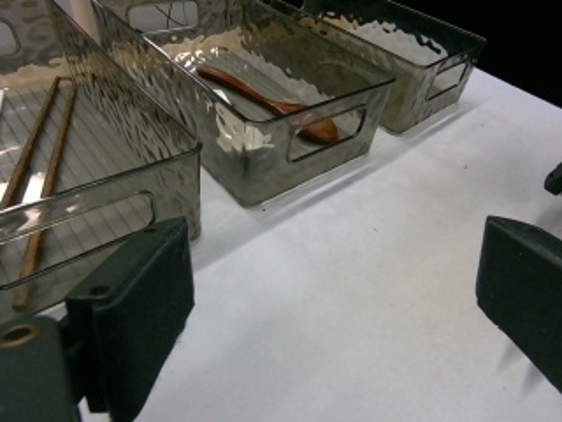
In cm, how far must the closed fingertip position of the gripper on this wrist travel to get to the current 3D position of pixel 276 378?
12.8

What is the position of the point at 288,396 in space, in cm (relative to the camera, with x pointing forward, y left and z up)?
(20.2, -0.5, -9.8)

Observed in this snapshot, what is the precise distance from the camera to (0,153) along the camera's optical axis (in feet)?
1.002

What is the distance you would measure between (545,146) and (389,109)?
0.199 meters

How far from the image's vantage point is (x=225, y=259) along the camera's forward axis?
0.261 meters

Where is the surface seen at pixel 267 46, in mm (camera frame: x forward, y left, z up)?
(431, 14, 186)

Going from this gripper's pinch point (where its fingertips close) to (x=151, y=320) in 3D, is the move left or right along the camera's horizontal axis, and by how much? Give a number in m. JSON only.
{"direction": "left", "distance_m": 0.042}

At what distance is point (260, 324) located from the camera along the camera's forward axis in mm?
229

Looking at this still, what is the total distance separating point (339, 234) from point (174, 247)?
0.212 m

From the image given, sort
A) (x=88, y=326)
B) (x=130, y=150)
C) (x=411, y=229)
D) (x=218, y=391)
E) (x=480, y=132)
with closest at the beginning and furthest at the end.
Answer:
1. (x=88, y=326)
2. (x=218, y=391)
3. (x=411, y=229)
4. (x=130, y=150)
5. (x=480, y=132)

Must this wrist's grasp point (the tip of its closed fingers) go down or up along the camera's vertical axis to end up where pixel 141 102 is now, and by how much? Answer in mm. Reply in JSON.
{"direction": "up", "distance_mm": 81}

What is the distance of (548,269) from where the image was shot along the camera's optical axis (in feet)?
0.234

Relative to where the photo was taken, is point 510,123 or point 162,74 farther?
point 510,123

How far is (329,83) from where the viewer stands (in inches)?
14.88

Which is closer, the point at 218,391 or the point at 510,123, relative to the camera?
the point at 218,391

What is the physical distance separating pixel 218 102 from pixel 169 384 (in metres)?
0.173

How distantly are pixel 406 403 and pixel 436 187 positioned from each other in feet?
0.668

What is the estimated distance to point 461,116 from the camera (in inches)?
17.56

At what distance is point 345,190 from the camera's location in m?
0.325

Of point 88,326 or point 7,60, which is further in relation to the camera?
point 7,60

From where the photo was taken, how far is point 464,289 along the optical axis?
263mm

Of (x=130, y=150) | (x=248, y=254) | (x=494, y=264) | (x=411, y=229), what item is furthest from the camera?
(x=130, y=150)

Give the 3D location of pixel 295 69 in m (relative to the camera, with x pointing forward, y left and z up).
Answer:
(0.409, -0.017, 0.152)

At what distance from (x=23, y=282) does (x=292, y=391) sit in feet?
0.484

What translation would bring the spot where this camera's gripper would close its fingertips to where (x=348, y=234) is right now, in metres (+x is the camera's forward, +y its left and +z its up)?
(0.176, -0.035, -0.010)

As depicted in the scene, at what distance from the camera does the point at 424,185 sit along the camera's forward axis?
0.343 m

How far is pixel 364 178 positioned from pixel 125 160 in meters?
0.202
